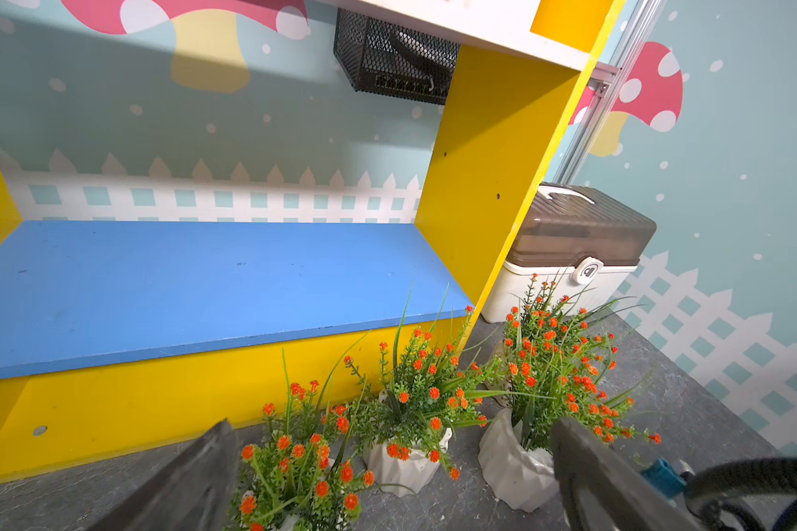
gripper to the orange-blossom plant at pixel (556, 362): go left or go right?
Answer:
right
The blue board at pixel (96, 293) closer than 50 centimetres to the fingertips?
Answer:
Yes.
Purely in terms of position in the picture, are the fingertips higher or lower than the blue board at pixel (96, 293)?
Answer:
Lower.
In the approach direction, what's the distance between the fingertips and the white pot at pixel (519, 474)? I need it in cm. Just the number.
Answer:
13.8
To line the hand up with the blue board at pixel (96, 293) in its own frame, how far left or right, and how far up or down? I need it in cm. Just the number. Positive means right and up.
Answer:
[-27.5, -6.4]
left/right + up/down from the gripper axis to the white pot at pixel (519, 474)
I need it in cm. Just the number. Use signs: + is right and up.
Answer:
[13.5, -24.9]
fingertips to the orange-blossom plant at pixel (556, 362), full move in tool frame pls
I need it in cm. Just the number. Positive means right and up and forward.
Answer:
[15.9, -12.7, 16.6]
